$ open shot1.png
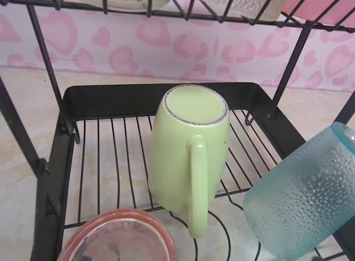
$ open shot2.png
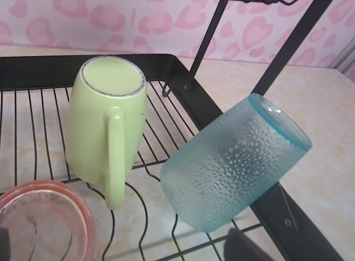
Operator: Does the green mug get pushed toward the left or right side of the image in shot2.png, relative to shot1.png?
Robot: left
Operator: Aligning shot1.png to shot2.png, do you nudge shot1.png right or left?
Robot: left
